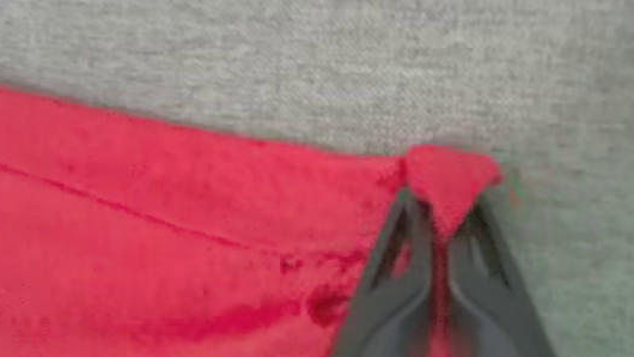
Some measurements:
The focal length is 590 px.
Prompt: Is the camera more than 0.05 meters away from the spot at (236, 278)?
A. Yes B. No
Response: A.

Prompt: The spot at (297, 119) and the spot at (548, 0): distance?
A. 0.03 meters B. 0.05 meters
Response: B.

Prompt: If I drew a straight line from the spot at (236, 278) to the spot at (491, 88), how long would it be?
A. 0.06 meters B. 0.03 meters
Response: A.

Prompt: Depth of the spot at (548, 0) from the viewer?
A. 0.09 meters B. 0.05 meters
Response: A.

